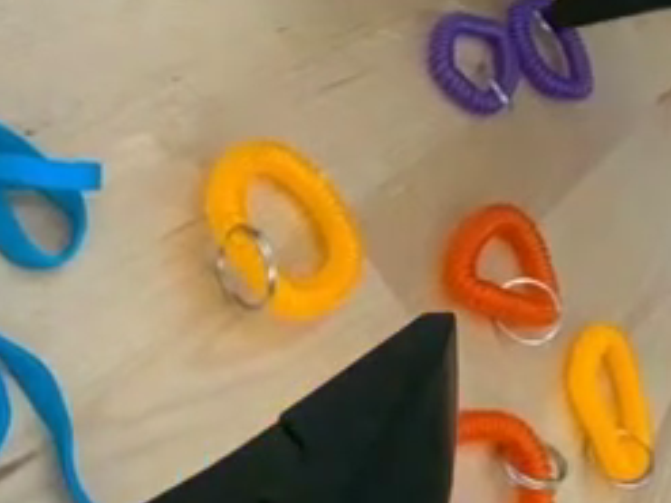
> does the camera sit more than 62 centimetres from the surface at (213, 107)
No.
